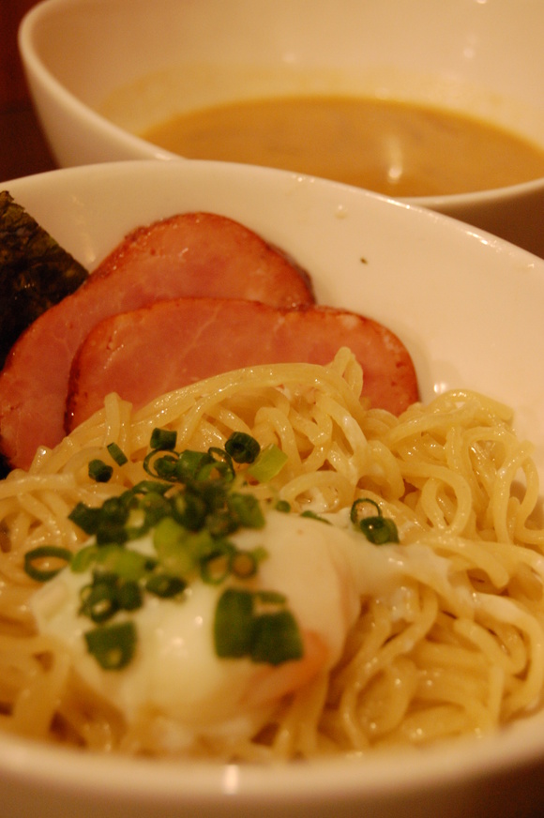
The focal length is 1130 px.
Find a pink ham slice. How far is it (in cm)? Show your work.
Pixel: (227, 346)
Endpoints: (75, 357), (401, 343)
Span in pixels = √((401 - 75)² + (357 - 343)²) = 326 px
Real span ≈ 7.8 cm
Distance from the camera = focal length × real span / span in pixels = 1130 × 7.8 / 326 = 27.0 cm
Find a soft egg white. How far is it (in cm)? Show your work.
Pixel: (188, 629)
Endpoints: (84, 680), (402, 565)
Span in pixels = √((402 - 84)² + (680 - 565)²) = 338 px
Real span ≈ 5.8 cm
Distance from the camera = focal length × real span / span in pixels = 1130 × 5.8 / 338 = 19.4 cm
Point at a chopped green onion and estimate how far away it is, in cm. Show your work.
Pixel: (255, 628)
Endpoints: (216, 611), (303, 650)
Span in pixels = √((303 - 216)² + (650 - 611)²) = 95 px
Real span ≈ 1.6 cm
Distance from the camera = focal length × real span / span in pixels = 1130 × 1.6 / 95 = 19.0 cm
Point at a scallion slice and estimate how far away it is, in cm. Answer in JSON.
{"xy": [113, 644], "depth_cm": 18.8}
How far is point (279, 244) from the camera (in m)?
0.294
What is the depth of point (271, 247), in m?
0.288
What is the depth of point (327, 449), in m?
0.253
